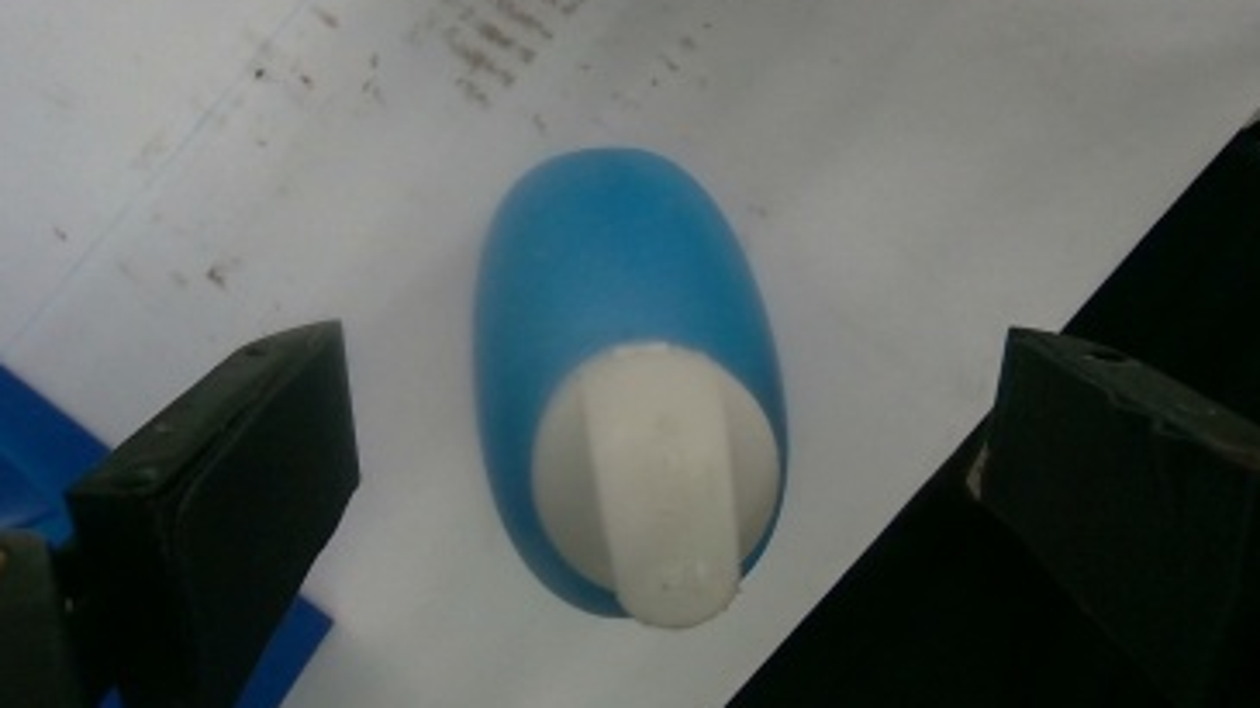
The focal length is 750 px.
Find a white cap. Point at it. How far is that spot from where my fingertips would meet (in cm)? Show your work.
Where the fingertips would meet: at (658, 358), depth ≈ 11.4 cm
White cap: at (657, 471), depth ≈ 9.0 cm
Ahead = object depth − fingertip depth = 9.0 − 11.4 = -2.4 cm
Right of the fingertips ≈ -0.2 cm
Down from the fingertips ≈ 1.2 cm
Distance = √(ahead² + right² + down²) = √((-2.4)² + (-0.2)² + 1.2²) = 2.7 cm
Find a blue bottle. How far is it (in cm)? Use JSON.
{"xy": [633, 416], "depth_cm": 9.3}
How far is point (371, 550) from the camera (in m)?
0.288
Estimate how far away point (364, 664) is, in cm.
29.1
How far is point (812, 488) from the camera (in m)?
0.295
